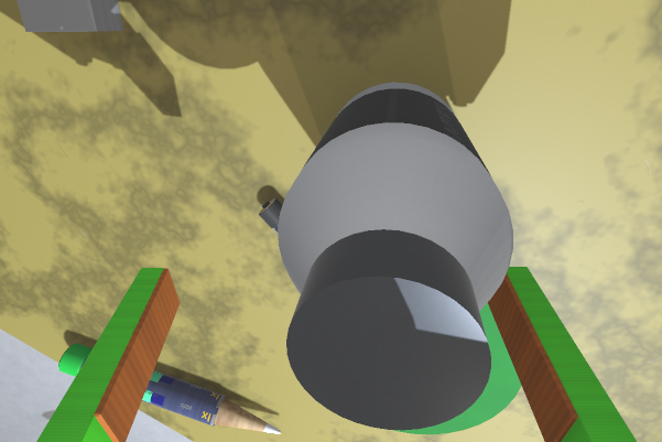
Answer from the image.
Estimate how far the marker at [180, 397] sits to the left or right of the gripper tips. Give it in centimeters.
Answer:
left 8.3
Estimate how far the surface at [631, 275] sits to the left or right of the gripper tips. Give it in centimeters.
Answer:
right 12.0
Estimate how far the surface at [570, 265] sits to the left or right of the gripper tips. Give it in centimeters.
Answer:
right 9.7
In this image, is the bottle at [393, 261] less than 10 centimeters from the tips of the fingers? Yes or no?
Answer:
Yes.
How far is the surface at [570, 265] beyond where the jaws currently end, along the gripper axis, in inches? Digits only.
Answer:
1.6
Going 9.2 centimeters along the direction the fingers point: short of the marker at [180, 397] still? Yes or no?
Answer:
No.
